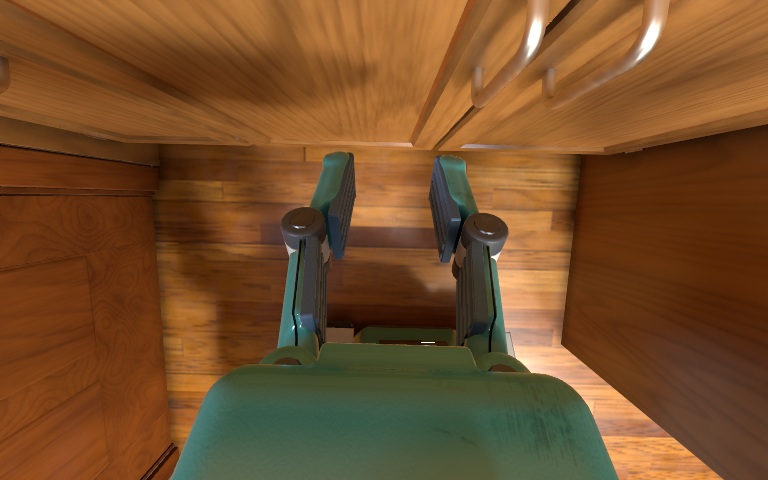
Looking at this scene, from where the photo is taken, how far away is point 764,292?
41.6 centimetres

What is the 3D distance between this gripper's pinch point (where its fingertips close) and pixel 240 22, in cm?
18.4

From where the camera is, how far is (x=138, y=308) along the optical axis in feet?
2.588

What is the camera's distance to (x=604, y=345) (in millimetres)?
712

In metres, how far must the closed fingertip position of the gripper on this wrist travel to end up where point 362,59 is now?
0.188

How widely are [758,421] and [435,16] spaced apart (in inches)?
26.18

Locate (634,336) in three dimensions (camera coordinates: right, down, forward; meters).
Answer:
(0.520, 0.200, 0.628)

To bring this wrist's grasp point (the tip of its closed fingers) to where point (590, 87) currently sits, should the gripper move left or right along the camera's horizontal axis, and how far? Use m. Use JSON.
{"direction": "right", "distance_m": 0.136}

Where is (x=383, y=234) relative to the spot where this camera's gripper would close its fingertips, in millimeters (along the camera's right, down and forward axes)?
(-5, 5, 710)

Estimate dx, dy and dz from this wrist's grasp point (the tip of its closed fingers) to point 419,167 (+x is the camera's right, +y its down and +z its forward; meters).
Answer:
(0.092, -0.176, 0.685)

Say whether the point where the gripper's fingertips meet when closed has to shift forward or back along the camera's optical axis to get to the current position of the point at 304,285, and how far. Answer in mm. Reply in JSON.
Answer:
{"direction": "back", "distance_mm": 50}

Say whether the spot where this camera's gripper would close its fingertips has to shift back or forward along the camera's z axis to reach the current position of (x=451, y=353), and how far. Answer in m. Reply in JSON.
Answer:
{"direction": "back", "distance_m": 0.072}

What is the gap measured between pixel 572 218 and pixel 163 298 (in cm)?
118.1

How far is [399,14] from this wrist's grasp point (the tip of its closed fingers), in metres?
0.141

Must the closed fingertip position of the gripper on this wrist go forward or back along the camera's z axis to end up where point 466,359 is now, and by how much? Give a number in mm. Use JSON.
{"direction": "back", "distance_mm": 73}

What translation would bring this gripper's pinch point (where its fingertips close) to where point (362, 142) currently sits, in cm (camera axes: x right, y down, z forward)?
(-5.0, -18.9, 51.6)

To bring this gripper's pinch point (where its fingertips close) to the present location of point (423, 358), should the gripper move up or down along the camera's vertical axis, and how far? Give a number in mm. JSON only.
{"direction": "down", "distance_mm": 45}

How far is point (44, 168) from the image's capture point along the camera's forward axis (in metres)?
0.548

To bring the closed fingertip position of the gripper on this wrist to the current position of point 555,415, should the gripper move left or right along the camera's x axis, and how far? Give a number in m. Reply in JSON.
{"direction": "right", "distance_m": 0.024}

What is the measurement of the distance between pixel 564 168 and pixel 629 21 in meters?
0.717
